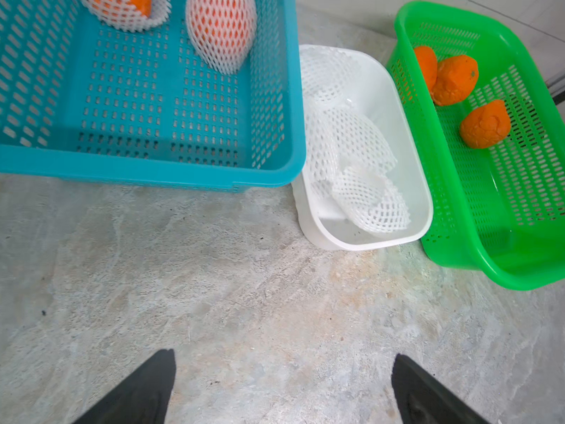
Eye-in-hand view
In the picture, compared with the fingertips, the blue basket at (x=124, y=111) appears higher.
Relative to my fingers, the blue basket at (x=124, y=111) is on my left.
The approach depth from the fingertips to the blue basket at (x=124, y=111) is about 0.227 m.
